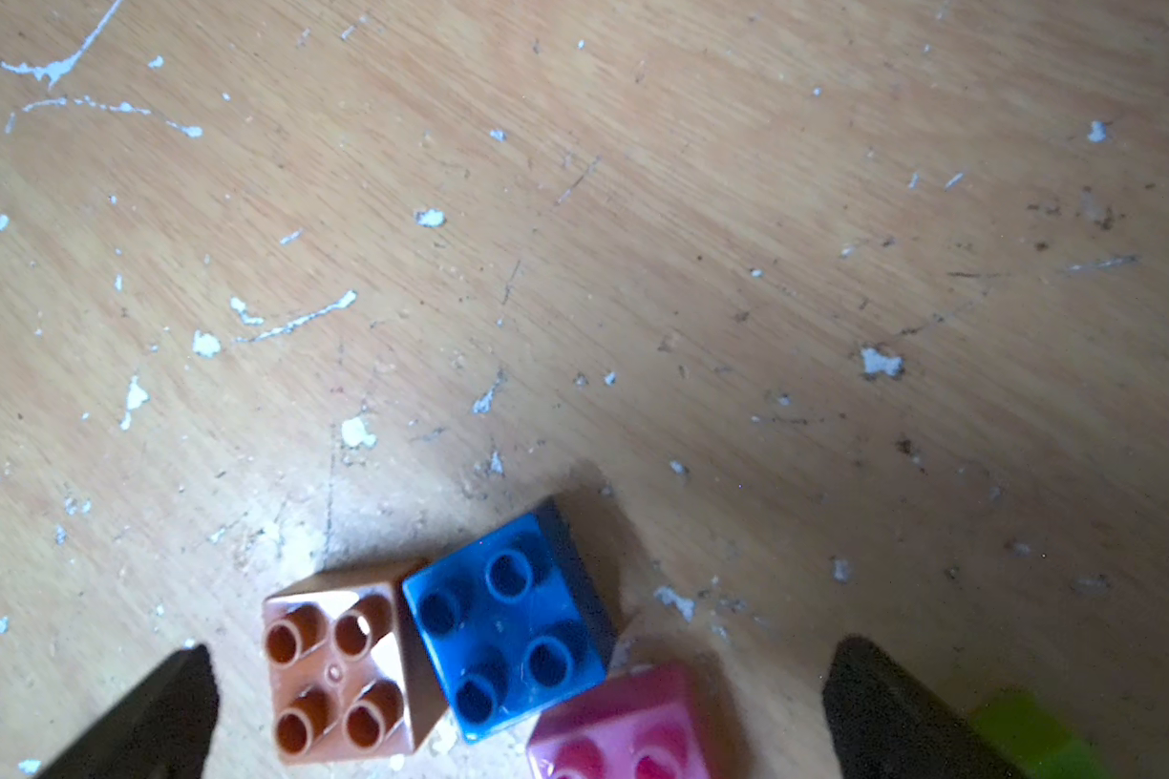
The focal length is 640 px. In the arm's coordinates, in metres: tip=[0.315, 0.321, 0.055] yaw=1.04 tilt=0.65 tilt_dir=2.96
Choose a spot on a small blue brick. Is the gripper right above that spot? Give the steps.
Small blue brick: pixel (515, 626)
Where the gripper would land: (544, 620)
Gap right in the picture: about -0.006 m
Gap up in the picture: about -0.001 m
Picture right, in the arm's axes = (cos(yaw), sin(yaw)) = (cos(1.04), sin(1.04)) = (0.506, 0.862)
Picture up, in the arm's axes = (-sin(yaw), cos(yaw)) = (-0.862, 0.506)
Move = gap right * picture right + gap up * picture up = -0.006 * (0.506, 0.862) + (-0.001) * (-0.862, 0.506) = (-0.002, -0.006) m
New position = tip + move = (0.315, 0.321) + (-0.002, -0.006) = (0.313, 0.315) m
Distance to move = sqrt((-0.002)^2 + (-0.006)^2) = 0.006 m
Lined up (within 0.02 m)? 0.006 < 0.02, so yes
